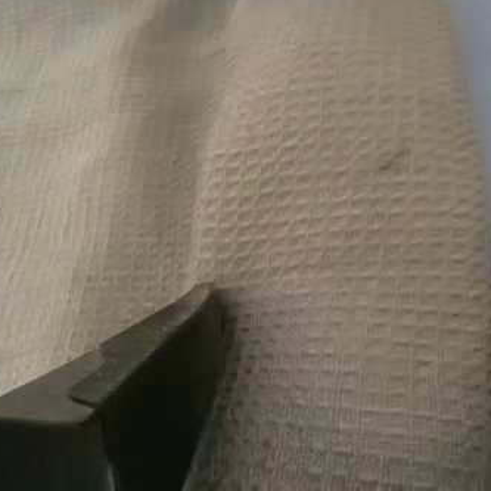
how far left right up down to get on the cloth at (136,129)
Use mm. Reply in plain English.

Just 67 mm left and 34 mm up.

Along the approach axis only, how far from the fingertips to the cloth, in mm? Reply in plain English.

Around 58 mm forward.

